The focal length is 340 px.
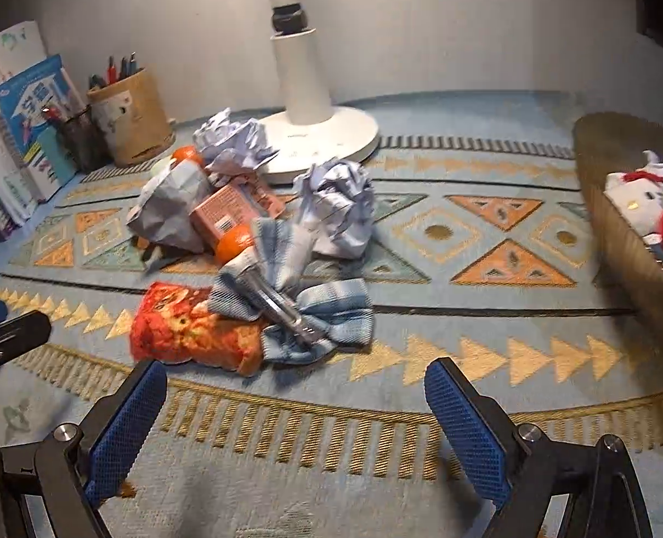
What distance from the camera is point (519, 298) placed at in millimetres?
174

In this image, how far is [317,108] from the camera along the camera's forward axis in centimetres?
32.6

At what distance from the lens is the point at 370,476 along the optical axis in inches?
4.79

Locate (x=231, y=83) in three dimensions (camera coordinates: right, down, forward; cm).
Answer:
(-12.6, -24.6, 38.2)

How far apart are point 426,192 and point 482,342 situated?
0.136 m

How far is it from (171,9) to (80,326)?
1.302 ft

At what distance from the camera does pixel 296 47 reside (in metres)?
0.274

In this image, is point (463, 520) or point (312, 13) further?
point (312, 13)

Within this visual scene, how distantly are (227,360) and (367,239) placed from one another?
0.110m

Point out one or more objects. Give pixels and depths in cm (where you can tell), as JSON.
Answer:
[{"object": "white plush cat", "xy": [640, 192]}, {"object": "blue checked cloth", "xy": [336, 309], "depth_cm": 17.1}, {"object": "white desk lamp", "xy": [305, 98], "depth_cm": 31.6}, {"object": "red snack bag", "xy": [196, 328], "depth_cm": 15.8}, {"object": "woven bowl", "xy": [640, 263]}]

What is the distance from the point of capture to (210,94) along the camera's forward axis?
15.63 inches

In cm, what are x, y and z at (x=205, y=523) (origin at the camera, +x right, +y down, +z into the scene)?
(-5.1, 11.1, 10.9)

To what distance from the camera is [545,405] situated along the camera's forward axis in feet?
0.424

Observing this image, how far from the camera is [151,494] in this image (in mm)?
116

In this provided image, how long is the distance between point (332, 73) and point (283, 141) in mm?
129

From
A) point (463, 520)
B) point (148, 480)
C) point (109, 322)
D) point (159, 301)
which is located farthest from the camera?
point (109, 322)

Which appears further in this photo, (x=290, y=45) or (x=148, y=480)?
(x=290, y=45)

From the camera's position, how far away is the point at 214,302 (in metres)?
0.152
